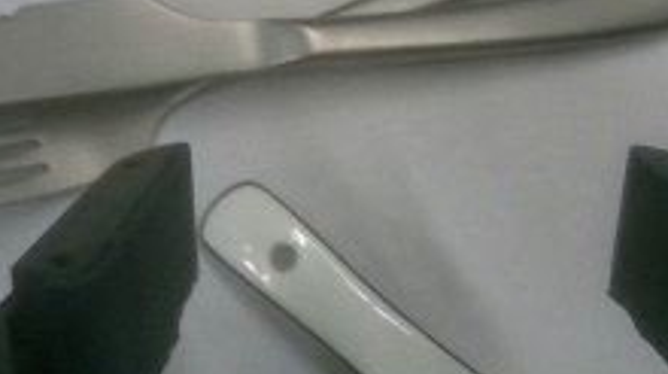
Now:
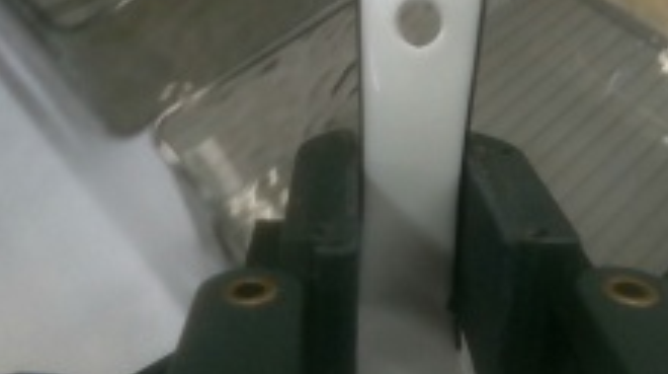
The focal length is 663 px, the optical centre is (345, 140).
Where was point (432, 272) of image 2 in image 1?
moved
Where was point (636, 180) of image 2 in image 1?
out of view
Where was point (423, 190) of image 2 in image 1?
moved
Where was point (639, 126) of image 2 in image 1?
out of view
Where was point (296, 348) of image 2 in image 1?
on the gripper
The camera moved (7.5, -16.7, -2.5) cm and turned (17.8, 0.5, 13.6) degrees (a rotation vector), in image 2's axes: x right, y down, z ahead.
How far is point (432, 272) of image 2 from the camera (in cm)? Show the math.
Match in image 1: it moved, so can't triangulate
Estimated depth ≈ 8.9 cm
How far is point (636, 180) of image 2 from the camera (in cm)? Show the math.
Match in image 1: out of view, so can't triangulate
Estimated depth ≈ 30.1 cm
